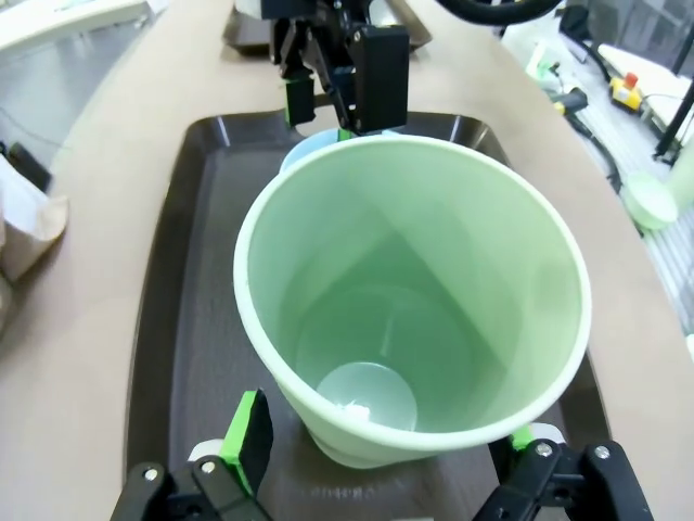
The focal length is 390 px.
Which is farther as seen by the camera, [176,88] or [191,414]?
[176,88]

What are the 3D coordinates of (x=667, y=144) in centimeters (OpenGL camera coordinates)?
(57.4, 21.8, -51.3)

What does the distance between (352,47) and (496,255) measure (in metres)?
0.133

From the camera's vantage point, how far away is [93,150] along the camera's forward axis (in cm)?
35.3

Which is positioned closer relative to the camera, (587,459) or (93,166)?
(587,459)

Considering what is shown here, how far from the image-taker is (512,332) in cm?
12.2

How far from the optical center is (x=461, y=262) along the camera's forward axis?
13.8 centimetres

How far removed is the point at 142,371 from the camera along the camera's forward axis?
21.1 centimetres

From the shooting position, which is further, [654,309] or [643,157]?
[643,157]

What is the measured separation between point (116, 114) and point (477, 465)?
19.65 inches

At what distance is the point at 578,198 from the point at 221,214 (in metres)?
0.343

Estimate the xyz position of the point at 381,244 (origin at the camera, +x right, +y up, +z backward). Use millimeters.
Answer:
(13, 8, -147)

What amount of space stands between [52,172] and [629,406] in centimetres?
58.1

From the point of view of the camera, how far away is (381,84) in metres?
0.187

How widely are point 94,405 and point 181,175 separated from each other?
0.635 feet

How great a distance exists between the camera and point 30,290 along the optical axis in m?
0.254

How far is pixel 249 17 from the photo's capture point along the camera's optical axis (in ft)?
1.819

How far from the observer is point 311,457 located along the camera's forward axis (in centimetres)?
20.8

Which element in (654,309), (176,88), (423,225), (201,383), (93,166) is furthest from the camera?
(176,88)

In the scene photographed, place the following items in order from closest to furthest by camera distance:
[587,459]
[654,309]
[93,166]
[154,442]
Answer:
[587,459]
[154,442]
[654,309]
[93,166]

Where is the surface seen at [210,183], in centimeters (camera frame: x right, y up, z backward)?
(-11.8, 7.2, -32.5)

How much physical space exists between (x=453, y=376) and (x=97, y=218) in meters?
0.315

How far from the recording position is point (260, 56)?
46.9 cm
